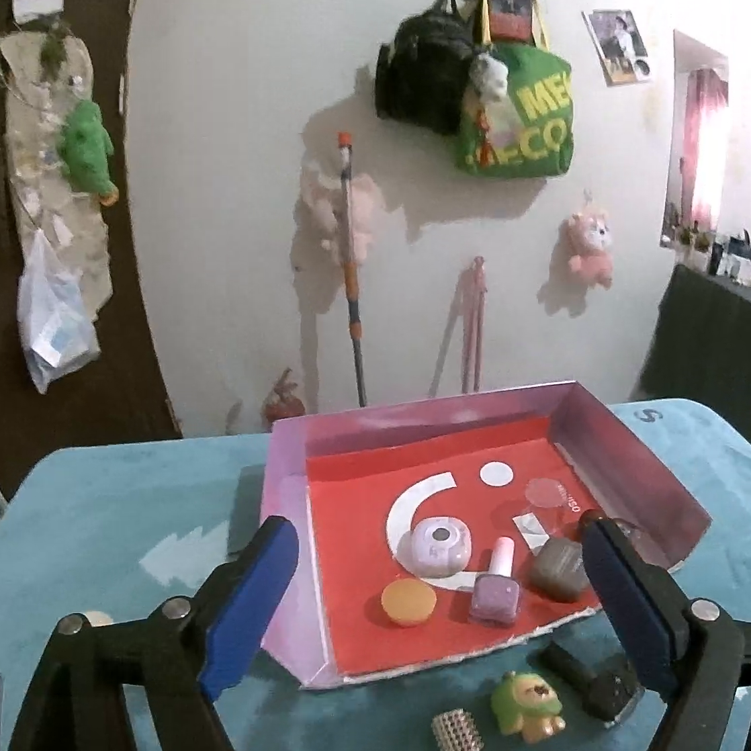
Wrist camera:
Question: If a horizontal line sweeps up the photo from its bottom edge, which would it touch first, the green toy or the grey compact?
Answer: the green toy

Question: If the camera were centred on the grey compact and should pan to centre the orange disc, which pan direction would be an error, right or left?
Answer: right

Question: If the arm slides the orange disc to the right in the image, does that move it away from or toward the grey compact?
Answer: toward

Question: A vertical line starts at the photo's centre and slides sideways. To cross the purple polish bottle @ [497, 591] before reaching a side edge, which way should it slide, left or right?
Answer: right

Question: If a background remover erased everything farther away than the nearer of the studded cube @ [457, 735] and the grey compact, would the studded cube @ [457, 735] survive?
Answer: yes

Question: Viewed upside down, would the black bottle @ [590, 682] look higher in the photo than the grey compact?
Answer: yes

